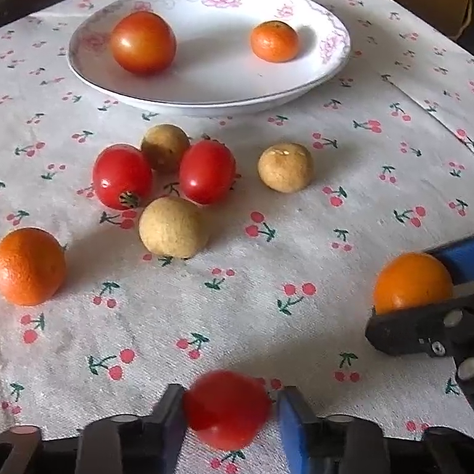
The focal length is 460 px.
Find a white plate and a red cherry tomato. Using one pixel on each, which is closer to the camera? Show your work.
White plate: at (214, 76), depth ≈ 27.3 cm
Red cherry tomato: at (228, 407), depth ≈ 13.9 cm
Compare the depths: 13.9 < 27.3
Answer: red cherry tomato
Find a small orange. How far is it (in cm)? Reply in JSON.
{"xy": [29, 259], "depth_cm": 17.0}
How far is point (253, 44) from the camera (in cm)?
27.2
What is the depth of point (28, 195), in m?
0.223
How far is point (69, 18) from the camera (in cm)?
33.9
